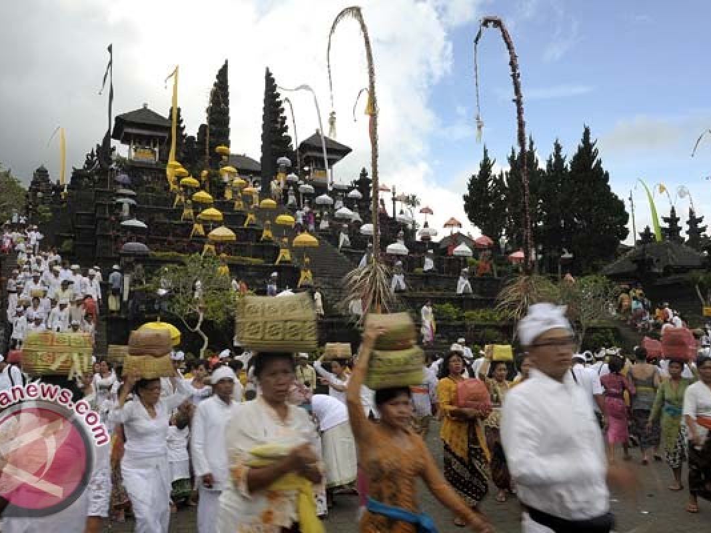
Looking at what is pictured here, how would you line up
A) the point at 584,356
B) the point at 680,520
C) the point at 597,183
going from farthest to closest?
the point at 597,183, the point at 584,356, the point at 680,520

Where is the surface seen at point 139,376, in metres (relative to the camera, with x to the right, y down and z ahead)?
(-1.63, 0.83, 4.67)

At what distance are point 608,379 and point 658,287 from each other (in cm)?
2449

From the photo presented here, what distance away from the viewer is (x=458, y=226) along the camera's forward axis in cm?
3221

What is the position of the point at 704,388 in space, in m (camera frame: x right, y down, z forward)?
(3.53, 1.23, 6.28)

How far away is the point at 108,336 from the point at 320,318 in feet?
20.9

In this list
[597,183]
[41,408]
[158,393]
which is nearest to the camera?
[41,408]

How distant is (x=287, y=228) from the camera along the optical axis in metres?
31.9

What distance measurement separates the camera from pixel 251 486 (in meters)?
2.80

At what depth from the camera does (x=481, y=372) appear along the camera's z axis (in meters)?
8.55

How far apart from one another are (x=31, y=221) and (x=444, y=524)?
3277 centimetres

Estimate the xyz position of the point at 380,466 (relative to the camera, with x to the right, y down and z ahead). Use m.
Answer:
(0.12, 0.99, 3.08)

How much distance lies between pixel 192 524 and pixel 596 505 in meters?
5.05

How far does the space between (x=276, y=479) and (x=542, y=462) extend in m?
1.20

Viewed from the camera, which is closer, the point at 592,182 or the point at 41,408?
the point at 41,408

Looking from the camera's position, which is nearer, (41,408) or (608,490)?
(608,490)

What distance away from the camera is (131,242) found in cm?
2167

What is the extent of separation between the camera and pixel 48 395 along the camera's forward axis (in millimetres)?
4055

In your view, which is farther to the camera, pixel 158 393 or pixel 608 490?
pixel 158 393

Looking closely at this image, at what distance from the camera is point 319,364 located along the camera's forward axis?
393 inches

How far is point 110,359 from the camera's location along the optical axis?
7633mm

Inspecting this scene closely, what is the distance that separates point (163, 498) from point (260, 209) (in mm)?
30935

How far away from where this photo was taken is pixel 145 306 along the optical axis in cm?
1871
